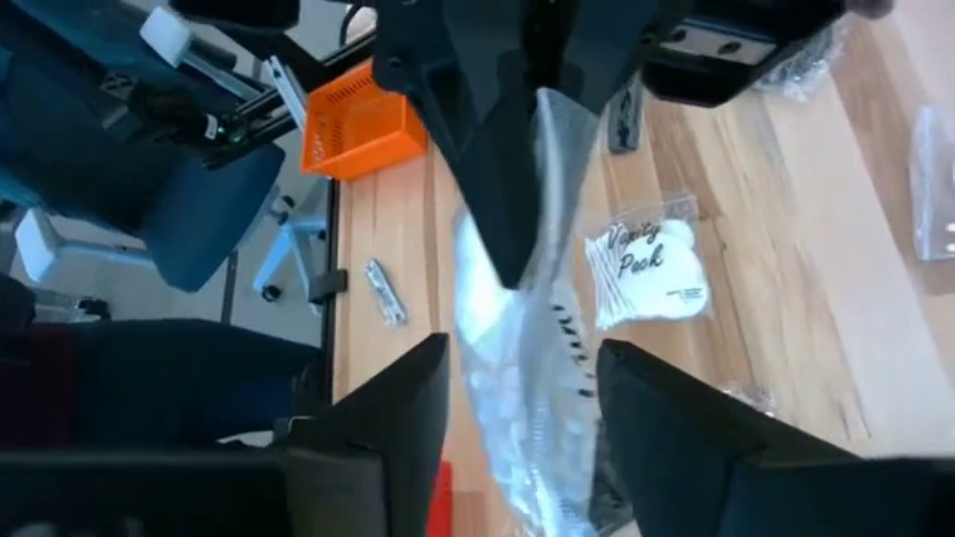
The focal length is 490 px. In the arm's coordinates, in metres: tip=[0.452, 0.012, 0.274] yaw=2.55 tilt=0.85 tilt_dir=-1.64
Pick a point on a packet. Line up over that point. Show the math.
Packet: at (521, 343)
Spot straight below the gripper: (526, 353)
Gap right in the picture: about 0.000 m
Gap up in the picture: about 0.002 m
Picture right, in the arm's axes = (cos(yaw), sin(yaw)) = (cos(2.55), sin(2.55)) = (-0.830, 0.558)
Picture up, in the arm's axes = (-sin(yaw), cos(yaw)) = (-0.558, -0.830)
Move = gap right * picture right + gap up * picture up = 0.000 * (-0.830, 0.558) + 0.002 * (-0.558, -0.830) = (-0.001, -0.002) m
Target = tip + move = (0.452, 0.012) + (-0.001, -0.002) = (0.451, 0.010) m
Distance to move = sqrt((-0.001)^2 + (-0.002)^2) = 0.002 m
Lined up before the move (within 0.02 m)? 0.002 < 0.02, so yes
